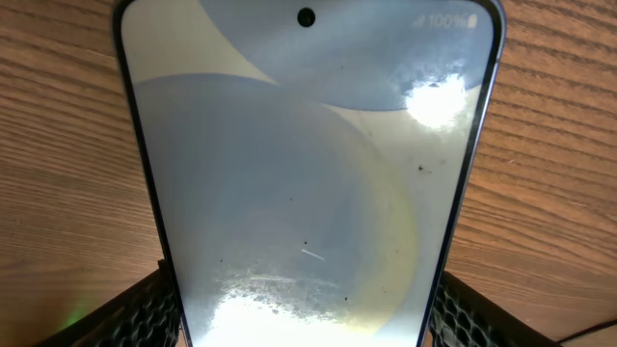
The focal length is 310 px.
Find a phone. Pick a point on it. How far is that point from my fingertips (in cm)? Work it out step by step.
Where the fingertips would meet: pixel (306, 285), depth ≈ 9.5 cm
Phone: pixel (309, 100), depth ≈ 6.4 cm
Forward = object depth - fingertip depth = 6.4 - 9.5 = -3.1 cm
Right of the fingertips ≈ 0.1 cm
Down from the fingertips ≈ -4.9 cm
Distance = √(forward² + right² + down²) = √((-3.1)² + 0.1² + (-4.9)²) = 5.8 cm
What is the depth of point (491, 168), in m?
0.164
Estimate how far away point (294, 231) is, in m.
0.078
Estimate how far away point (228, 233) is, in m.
0.079
